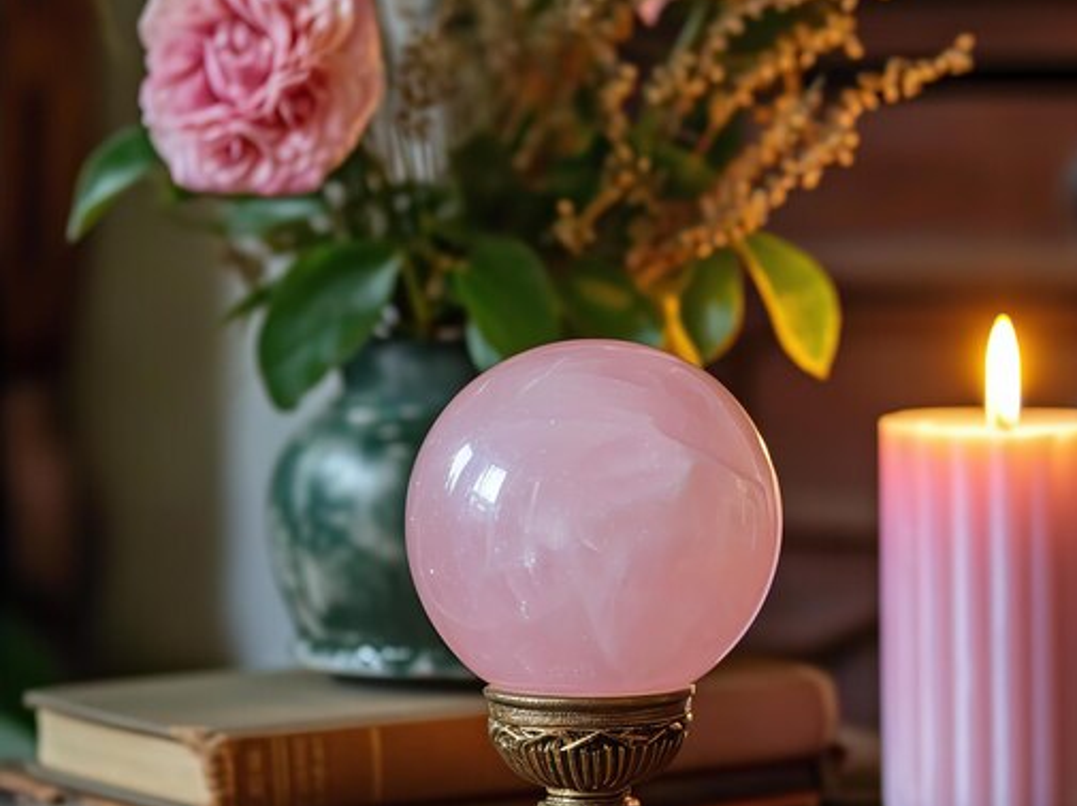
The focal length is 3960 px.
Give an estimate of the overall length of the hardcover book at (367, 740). From one end to the other, the hardcover book at (367, 740) is roughly 217mm.
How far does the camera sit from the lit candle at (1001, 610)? The lit candle at (1001, 610) sits 1107mm from the camera.
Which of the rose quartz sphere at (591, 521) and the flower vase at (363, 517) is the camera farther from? From the camera's viewpoint, the farther of the rose quartz sphere at (591, 521) and the flower vase at (363, 517) is the flower vase.
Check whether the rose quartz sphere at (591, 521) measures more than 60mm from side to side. Yes
